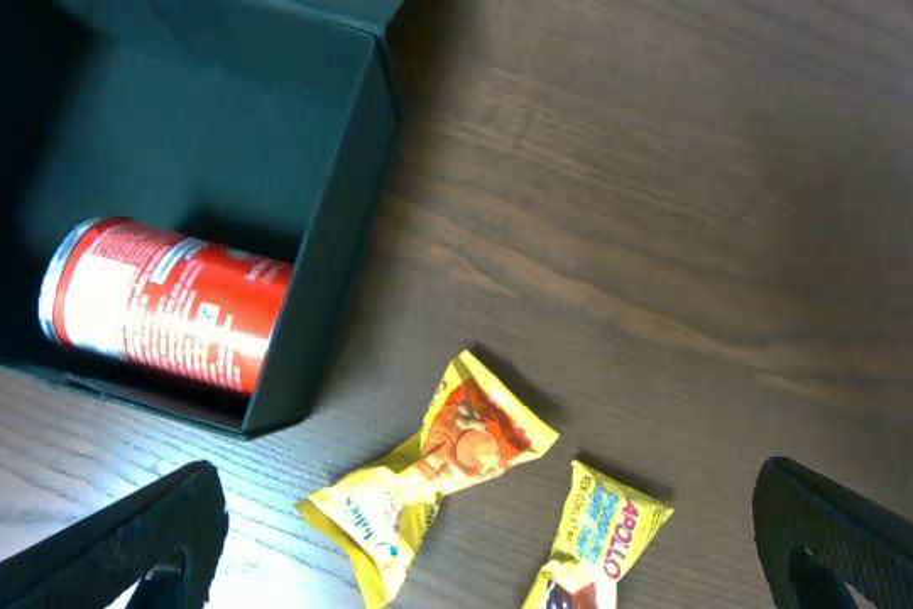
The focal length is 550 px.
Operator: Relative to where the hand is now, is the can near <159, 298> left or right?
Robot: left
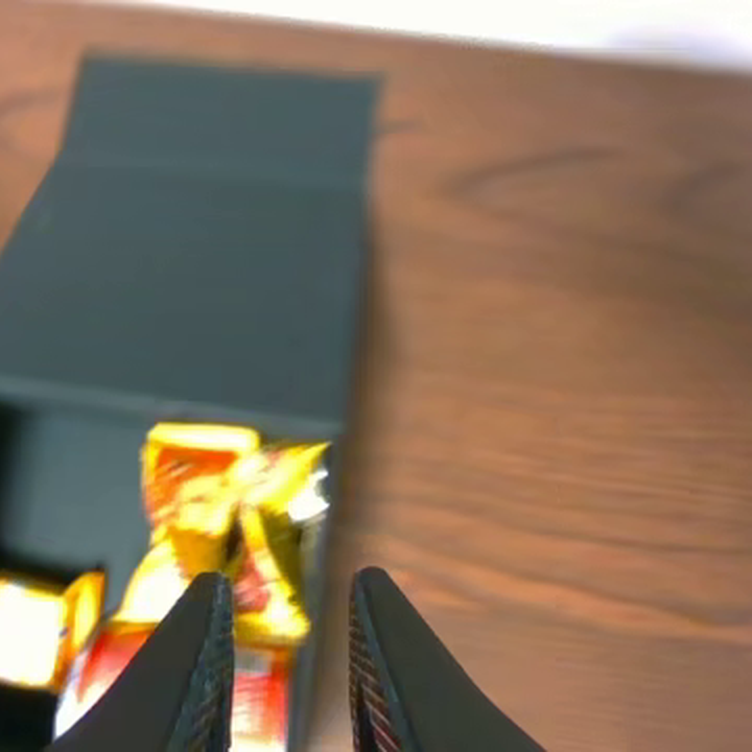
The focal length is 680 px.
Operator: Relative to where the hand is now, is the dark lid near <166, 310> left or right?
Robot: left
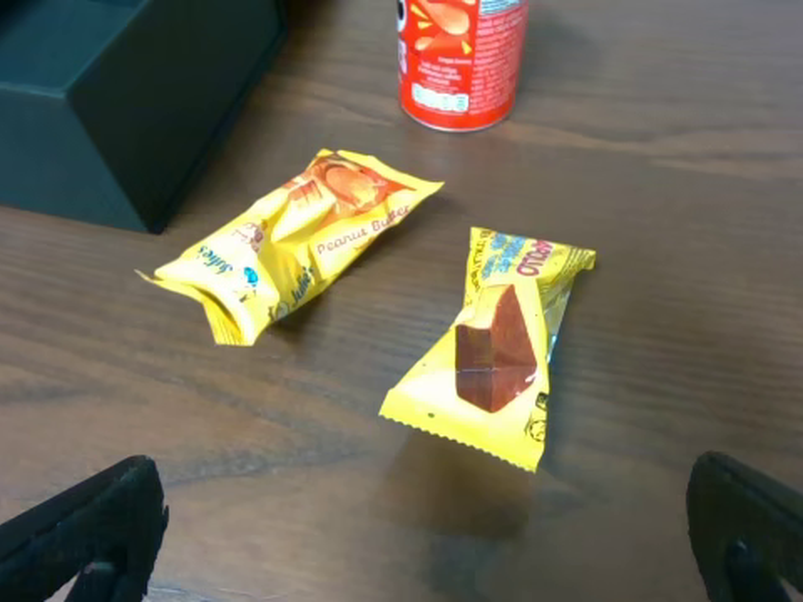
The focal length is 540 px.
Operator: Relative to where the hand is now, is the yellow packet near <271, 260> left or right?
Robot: left
